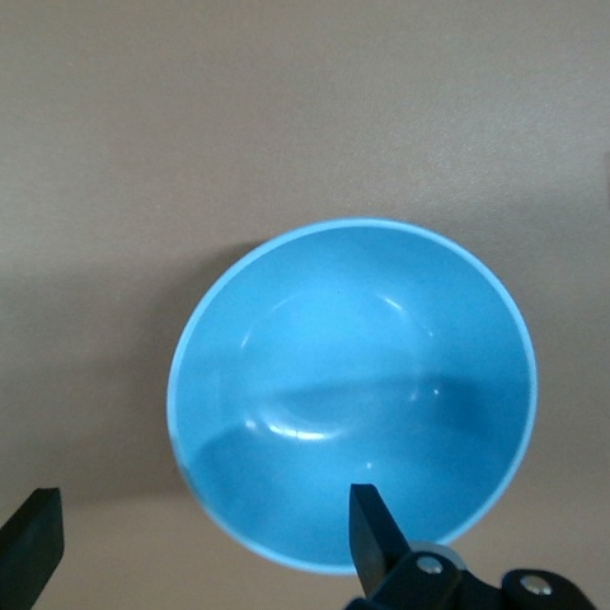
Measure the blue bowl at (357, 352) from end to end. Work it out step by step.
Actual span ≈ 13.3 cm
Endpoints: (172, 447), (528, 338)
Span in pixels = sqrt((528 - 172)^2 + (447 - 338)^2) = 372 px
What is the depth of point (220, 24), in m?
0.207
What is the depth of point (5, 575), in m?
0.115
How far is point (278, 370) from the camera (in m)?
0.222
